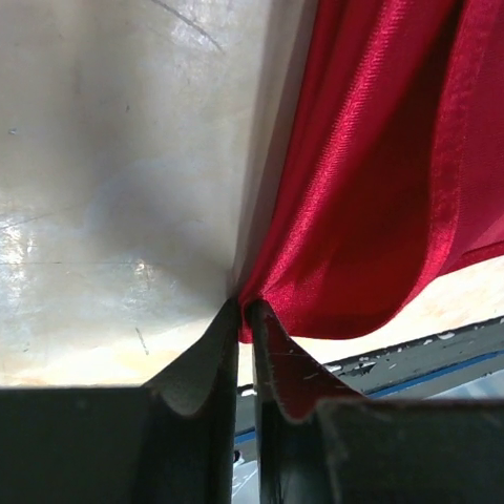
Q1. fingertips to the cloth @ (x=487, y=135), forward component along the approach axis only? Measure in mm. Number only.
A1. 28

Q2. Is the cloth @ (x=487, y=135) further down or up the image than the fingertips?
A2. Up

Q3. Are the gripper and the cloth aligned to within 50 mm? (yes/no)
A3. No

